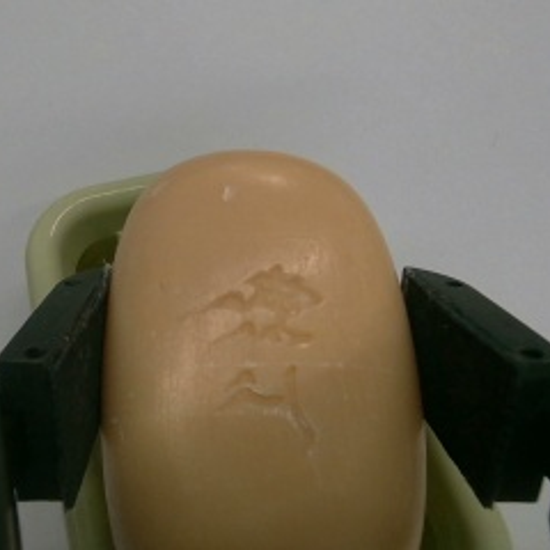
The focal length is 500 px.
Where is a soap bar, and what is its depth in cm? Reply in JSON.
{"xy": [262, 418], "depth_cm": 7.4}
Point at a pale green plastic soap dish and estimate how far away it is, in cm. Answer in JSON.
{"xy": [81, 223], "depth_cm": 12.9}
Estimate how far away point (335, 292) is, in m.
0.083
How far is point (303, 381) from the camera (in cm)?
7.6
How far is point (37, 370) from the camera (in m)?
0.067
